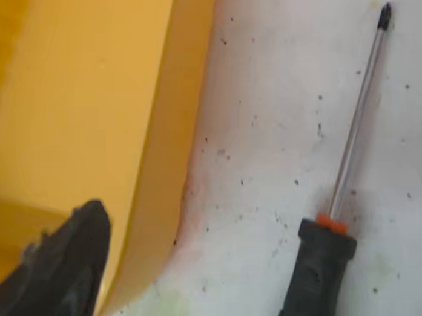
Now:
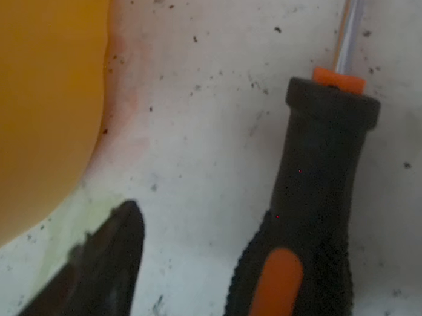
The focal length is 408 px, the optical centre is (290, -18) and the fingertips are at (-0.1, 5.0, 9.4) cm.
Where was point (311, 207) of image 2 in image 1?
out of view
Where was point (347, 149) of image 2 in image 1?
[334, 273]
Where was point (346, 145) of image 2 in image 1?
[334, 271]
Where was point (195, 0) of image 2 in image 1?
[244, 155]
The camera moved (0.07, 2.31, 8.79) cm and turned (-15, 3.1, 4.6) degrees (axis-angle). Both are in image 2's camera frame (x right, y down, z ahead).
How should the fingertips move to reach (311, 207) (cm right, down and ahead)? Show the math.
In image 1: out of view, so can't triangulate
Depth by eye ≈ 9.9 cm
Right of the camera ≈ 0.5 cm
Down from the camera ≈ 5.1 cm
From the fingertips = (right, down, depth) − fingertips = (0.5, 5.1, 9.9) − (-0.1, 5.0, 9.4) = (0.6, 0.1, 0.5) cm
Would closing now pinch that exact spot? yes
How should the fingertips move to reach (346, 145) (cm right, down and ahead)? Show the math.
In image 1: (334, 271)
Lens distortion: small, but non-square pixels can throw off triangulation
Depth by eye ≈ 10.3 cm
Right of the camera ≈ 1.4 cm
Down from the camera ≈ 3.9 cm
From the fingertips = (right, down, depth) − fingertips = (1.4, 3.9, 10.3) − (-0.1, 5.0, 9.4) = (1.5, -1.1, 0.9) cm
Would closing now pinch that exact spot? maybe
